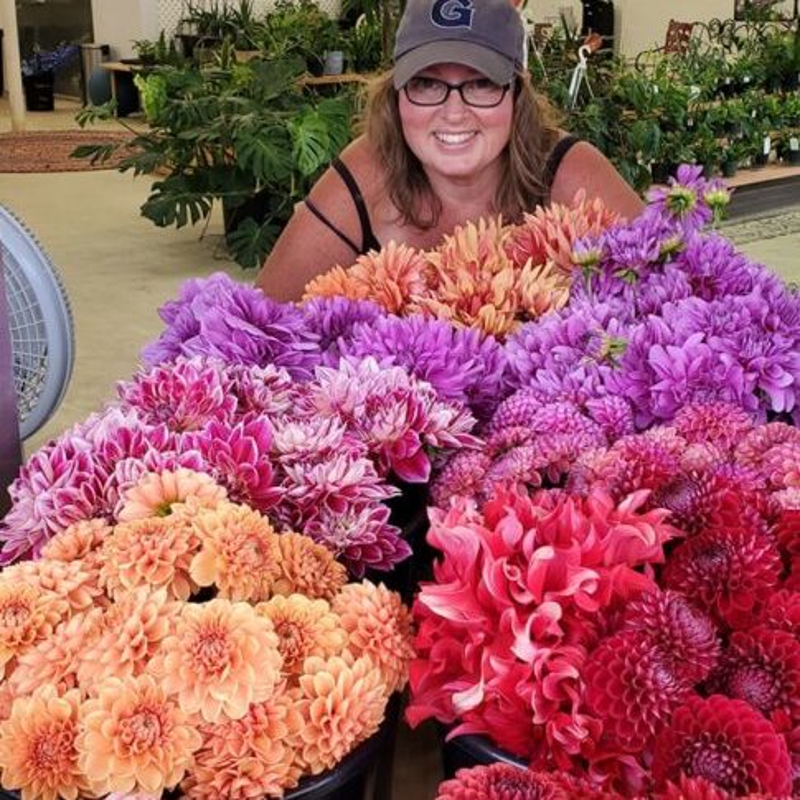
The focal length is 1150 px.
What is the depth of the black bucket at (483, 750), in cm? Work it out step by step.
Endpoints: (444, 777), (527, 764)
Real span ~ 5.5 cm
Span in pixels = sqrt((527 - 444)**2 + (777 - 764)**2) = 84 px
Distance from the camera = focal length * real span / span in pixels = 1150 * 5.5 / 84 = 75.3 cm
